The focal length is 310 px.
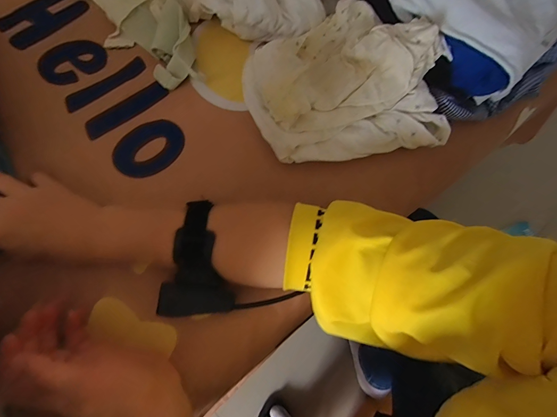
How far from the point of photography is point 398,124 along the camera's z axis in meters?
0.344

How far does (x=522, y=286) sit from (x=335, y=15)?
341 millimetres

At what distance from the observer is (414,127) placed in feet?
1.131

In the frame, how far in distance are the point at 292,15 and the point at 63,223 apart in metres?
0.346

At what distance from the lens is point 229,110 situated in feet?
1.215

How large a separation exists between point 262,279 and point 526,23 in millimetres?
387

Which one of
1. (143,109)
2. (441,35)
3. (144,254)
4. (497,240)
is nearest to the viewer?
(497,240)

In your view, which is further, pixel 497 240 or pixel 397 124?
pixel 397 124

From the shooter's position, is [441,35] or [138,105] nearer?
[441,35]

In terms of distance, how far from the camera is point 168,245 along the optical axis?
28.8 cm

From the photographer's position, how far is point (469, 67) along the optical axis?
1.113 ft

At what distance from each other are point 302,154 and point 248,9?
0.194m

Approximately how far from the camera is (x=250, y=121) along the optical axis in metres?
0.355

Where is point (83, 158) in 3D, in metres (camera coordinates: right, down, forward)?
(-0.225, -0.058, 0.347)

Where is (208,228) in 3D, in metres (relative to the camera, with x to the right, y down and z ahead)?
(-0.065, 0.018, 0.285)

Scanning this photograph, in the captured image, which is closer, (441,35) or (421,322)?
(421,322)

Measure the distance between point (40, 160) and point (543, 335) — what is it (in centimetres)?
46.5

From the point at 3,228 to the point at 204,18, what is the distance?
13.69 inches

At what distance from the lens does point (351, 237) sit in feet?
0.839

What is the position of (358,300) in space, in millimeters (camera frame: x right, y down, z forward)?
(65, 75, 261)

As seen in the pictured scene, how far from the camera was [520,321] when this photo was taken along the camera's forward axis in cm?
20.1

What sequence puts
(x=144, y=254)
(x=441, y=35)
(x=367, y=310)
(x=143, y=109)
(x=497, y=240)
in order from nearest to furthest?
(x=497, y=240), (x=367, y=310), (x=144, y=254), (x=441, y=35), (x=143, y=109)

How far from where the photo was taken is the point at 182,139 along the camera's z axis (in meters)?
0.364
